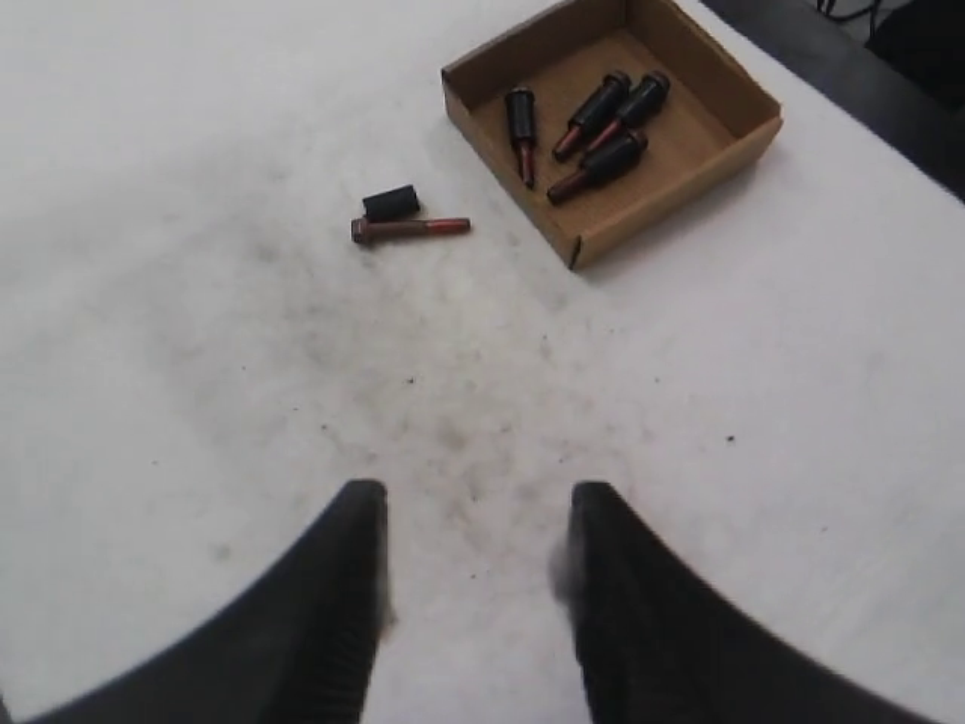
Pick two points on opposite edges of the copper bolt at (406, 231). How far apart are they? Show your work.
Physical span ≈ 7.2 cm
Edge pixels: (352, 231), (468, 231)
Span in the image = 468 − 352 = 116 px
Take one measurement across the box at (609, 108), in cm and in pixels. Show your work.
Physical span ≈ 16.2 cm
Edge pixels: (497, 177), (716, 43)
Span in the image = √((716 − 497)² + (177 − 43)²) = 257 px
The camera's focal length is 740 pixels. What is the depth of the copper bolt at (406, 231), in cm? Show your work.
Depth = focal length × physical span ÷ span in the image = 740 × 7.2 ÷ 116 = 45.9 cm
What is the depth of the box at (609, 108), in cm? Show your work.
Depth = focal length × physical span ÷ span in the image = 740 × 16.2 ÷ 257 = 46.6 cm
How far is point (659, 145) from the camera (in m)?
0.485
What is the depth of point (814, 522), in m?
0.388
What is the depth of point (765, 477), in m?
0.399
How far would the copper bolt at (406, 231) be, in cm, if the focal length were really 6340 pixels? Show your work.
Depth = focal length × physical span ÷ span in the image = 6340 × 7.2 ÷ 116 = 393.5 cm
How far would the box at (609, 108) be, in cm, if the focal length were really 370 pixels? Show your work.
Depth = focal length × physical span ÷ span in the image = 370 × 16.2 ÷ 257 = 23.3 cm
